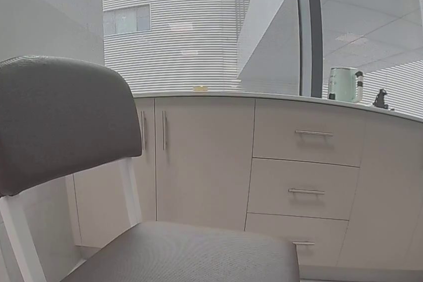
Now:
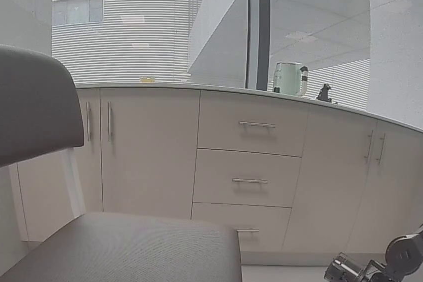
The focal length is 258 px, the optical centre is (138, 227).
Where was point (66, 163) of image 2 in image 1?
[124, 172]
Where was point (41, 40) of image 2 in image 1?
[93, 50]
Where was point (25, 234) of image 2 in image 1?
[79, 239]
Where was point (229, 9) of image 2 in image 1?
[277, 13]
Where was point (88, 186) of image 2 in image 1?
[142, 194]
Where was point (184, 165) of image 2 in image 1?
[239, 174]
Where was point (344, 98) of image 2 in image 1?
[401, 104]
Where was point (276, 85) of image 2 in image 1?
[331, 91]
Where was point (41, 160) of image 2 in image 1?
[96, 168]
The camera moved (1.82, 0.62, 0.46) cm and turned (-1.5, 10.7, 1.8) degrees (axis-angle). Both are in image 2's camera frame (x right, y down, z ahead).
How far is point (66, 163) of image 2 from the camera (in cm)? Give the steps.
In image 1: (124, 172)
Lens distortion: small
Corrected for the turn = (124, 172) rotated by (1.5, -10.7, -1.8) degrees = (72, 164)
Shift in x = 72 - 66 = 6 px, too small to triangulate
Depth ≈ 60.1 cm
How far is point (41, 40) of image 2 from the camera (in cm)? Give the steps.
In image 1: (93, 50)
Lens distortion: too large to triangulate
Depth ≈ 107.3 cm
